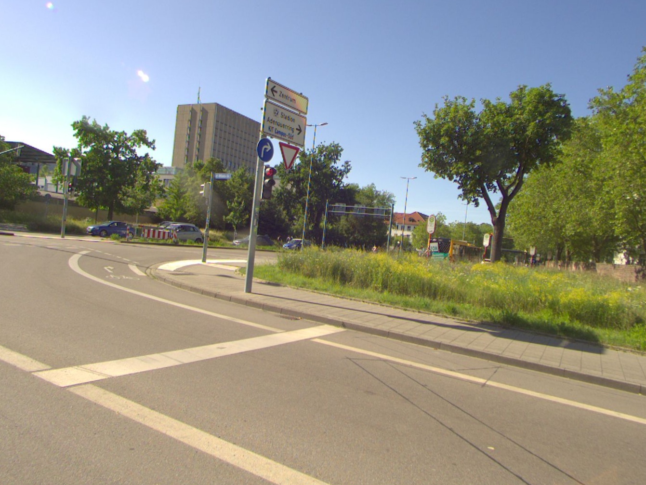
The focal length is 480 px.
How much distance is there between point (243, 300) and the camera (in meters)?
11.0

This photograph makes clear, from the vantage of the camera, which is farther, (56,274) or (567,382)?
(56,274)

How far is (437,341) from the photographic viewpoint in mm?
8945

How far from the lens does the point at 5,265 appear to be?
39.9ft

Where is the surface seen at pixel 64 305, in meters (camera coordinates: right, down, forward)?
(-4.52, 1.05, 8.09)

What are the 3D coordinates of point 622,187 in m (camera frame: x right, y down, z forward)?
(20.28, -3.56, 33.30)

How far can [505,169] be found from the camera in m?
24.9

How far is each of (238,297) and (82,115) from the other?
155 feet

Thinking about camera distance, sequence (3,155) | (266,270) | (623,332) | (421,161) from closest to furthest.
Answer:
(623,332) < (266,270) < (421,161) < (3,155)

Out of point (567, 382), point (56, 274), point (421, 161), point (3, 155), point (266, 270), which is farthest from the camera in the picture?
point (3, 155)

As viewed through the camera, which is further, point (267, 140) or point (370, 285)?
point (370, 285)

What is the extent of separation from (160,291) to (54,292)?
8.25 feet

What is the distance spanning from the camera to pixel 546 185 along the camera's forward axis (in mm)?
53874

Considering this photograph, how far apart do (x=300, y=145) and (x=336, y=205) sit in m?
61.7

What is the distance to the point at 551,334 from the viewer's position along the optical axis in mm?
10583

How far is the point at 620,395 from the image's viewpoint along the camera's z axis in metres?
7.03

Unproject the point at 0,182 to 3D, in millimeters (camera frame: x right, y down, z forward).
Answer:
(-29611, -5242, 42461)

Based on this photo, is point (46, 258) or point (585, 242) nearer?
point (46, 258)

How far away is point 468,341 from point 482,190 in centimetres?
1936

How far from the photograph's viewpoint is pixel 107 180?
50.9 meters

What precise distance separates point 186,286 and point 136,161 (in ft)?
153

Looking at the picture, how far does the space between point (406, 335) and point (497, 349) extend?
64.2 inches

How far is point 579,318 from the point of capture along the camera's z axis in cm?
1187
